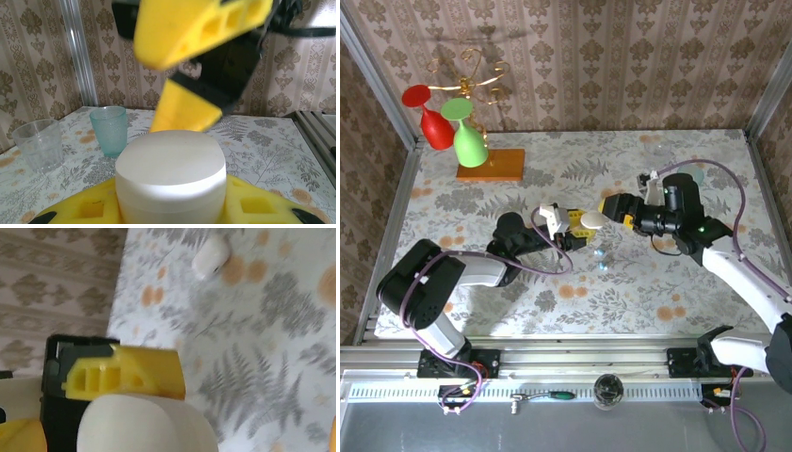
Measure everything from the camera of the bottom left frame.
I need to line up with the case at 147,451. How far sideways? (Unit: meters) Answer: 0.013 metres to the left
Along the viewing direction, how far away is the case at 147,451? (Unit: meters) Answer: 0.111 metres
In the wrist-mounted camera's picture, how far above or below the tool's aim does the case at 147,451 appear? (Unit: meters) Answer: 0.019 metres down
